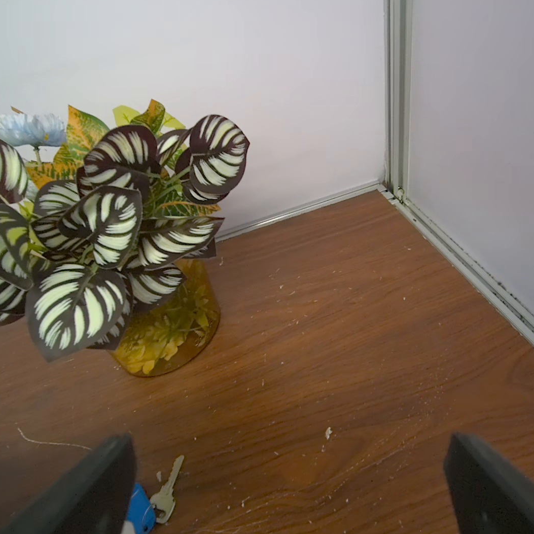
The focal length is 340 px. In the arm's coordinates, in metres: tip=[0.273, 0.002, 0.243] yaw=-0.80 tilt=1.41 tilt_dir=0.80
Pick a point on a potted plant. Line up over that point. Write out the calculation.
Potted plant: at (73, 242)
Spot straight below the gripper: below the picture
Gap right in the picture ≈ -0.146 m
Gap up in the picture ≈ 0.151 m
Picture right, in the arm's axes = (cos(yaw), sin(yaw)) = (cos(-0.80), sin(-0.80)) = (0.697, -0.717)
Picture up, in the arm's axes = (-sin(yaw), cos(yaw)) = (0.717, 0.697)
Move = gap right × picture right + gap up × picture up = -0.146 × (0.697, -0.717) + 0.151 × (0.717, 0.697) = (0.007, 0.210) m
Goal = tip + move = (0.273, 0.002) + (0.007, 0.210) = (0.280, 0.212) m
Length of the move = √(0.007² + 0.210²) = 0.210 m
Already lined up (within 0.02 m)? 0.210 ≥ 0.02, so no
